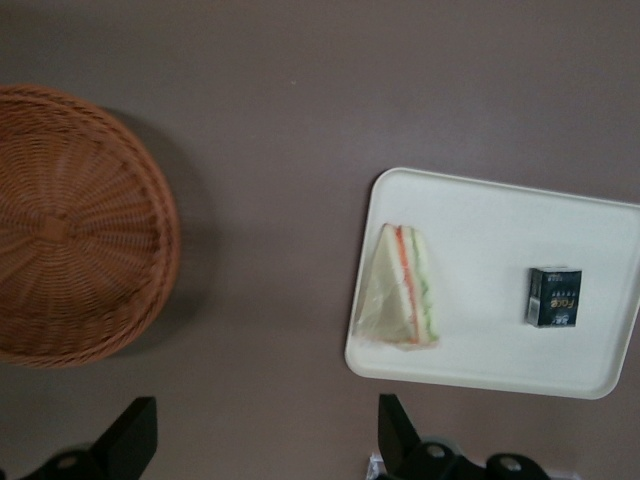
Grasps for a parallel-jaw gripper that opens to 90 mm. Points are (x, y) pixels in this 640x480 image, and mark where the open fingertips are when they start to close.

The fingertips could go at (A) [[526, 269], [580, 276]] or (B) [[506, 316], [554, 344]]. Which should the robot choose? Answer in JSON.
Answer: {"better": "A", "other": "slips"}

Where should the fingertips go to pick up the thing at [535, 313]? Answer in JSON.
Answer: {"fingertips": [[519, 286], [581, 291]]}

